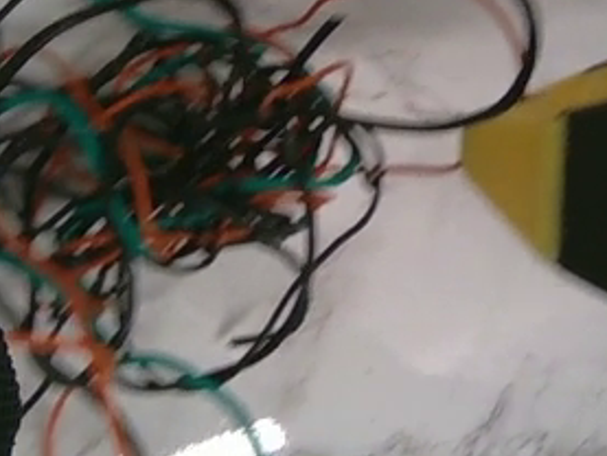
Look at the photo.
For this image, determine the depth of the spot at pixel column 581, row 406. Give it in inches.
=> The depth is 14.5 in.
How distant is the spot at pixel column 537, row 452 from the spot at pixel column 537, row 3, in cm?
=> approx 18.4 cm
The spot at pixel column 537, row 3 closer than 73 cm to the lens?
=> yep
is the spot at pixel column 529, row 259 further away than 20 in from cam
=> nope
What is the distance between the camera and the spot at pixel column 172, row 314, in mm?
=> The spot at pixel column 172, row 314 sits about 258 mm away.
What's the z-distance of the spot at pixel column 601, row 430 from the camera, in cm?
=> Looks like 37.8 cm.
